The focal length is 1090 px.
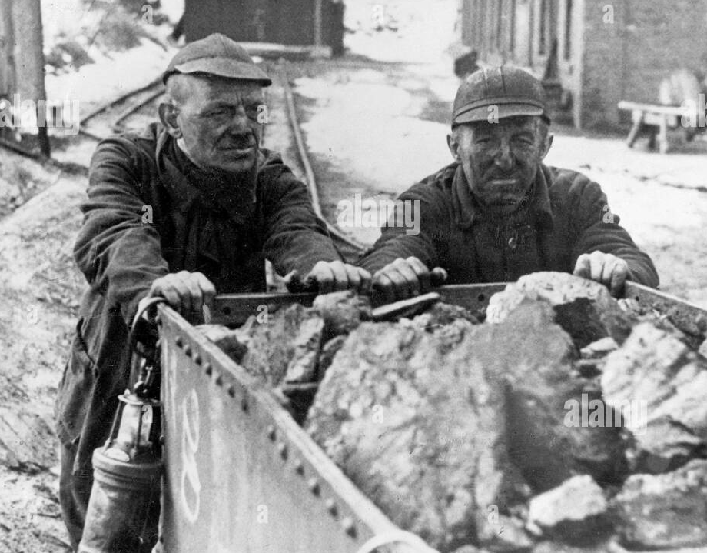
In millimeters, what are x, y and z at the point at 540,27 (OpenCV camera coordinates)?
(1646, -2190, 9470)

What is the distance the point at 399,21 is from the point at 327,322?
9.15 meters

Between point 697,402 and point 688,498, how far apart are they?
0.86ft

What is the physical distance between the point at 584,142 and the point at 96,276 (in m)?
6.11

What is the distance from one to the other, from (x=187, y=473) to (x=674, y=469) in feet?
3.44

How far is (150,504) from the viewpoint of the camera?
246 cm

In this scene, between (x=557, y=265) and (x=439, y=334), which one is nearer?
(x=439, y=334)

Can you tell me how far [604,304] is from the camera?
2301mm

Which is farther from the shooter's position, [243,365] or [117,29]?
[117,29]

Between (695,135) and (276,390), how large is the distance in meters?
7.30

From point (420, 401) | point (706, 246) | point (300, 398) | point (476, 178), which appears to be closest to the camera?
point (420, 401)

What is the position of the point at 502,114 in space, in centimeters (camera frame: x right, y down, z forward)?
(42, -46, 305)

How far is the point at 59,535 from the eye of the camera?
3.86 meters

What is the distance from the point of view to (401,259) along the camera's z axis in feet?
9.07

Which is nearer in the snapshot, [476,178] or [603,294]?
[603,294]

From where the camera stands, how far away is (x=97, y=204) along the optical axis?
2933 millimetres

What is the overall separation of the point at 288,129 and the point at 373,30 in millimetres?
2332

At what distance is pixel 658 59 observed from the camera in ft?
30.3

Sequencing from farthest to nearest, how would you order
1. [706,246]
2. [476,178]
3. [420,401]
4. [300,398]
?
[706,246]
[476,178]
[300,398]
[420,401]

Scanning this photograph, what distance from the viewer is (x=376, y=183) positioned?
7.36 metres

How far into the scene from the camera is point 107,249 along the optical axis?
2761 millimetres

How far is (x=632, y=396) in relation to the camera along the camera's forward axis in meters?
1.81

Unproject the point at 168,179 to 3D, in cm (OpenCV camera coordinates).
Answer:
(-53, -28, 312)
